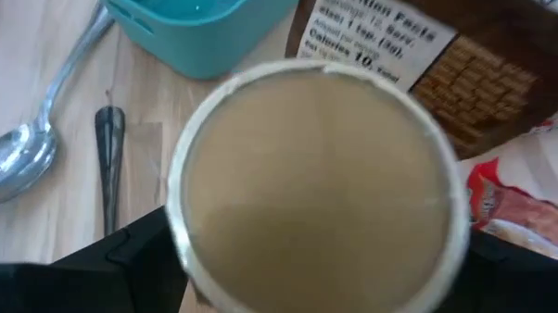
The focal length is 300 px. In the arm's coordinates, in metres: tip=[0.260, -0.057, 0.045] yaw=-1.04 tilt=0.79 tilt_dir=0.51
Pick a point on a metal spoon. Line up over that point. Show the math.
Metal spoon: pixel (13, 161)
Going straight down, the gripper lands at: (291, 203)
Error right in the image: about -0.139 m
Error up in the image: about 0.033 m
Image right, in the arm's axes = (cos(yaw), sin(yaw)) = (cos(-1.04), sin(-1.04)) = (0.506, -0.862)
Image up, in the arm's axes = (-sin(yaw), cos(yaw)) = (0.862, 0.506)
Move = error right * image right + error up * image up = -0.139 * (0.506, -0.862) + 0.033 * (0.862, 0.506) = (-0.042, 0.137) m
Goal = tip + move = (0.260, -0.057) + (-0.042, 0.137) = (0.218, 0.080) m
Length of the move = sqrt((-0.042)^2 + 0.137^2) = 0.143 m
Lined up to begin with (within 0.02 m)? 0.143 >= 0.02, so no
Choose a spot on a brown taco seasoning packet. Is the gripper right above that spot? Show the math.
Brown taco seasoning packet: pixel (456, 38)
Going straight down, the gripper lands at: (291, 203)
Error right in the image: about 0.039 m
Error up in the image: about 0.029 m
Image right, in the arm's axes = (cos(yaw), sin(yaw)) = (cos(-1.04), sin(-1.04)) = (0.506, -0.862)
Image up, in the arm's axes = (-sin(yaw), cos(yaw)) = (0.862, 0.506)
Move = error right * image right + error up * image up = 0.039 * (0.506, -0.862) + 0.029 * (0.862, 0.506) = (0.045, -0.019) m
Goal = tip + move = (0.260, -0.057) + (0.045, -0.019) = (0.305, -0.076) m
Length of the move = sqrt(0.045^2 + (-0.019)^2) = 0.049 m
Lined up (within 0.02 m)? 0.049 >= 0.02, so no
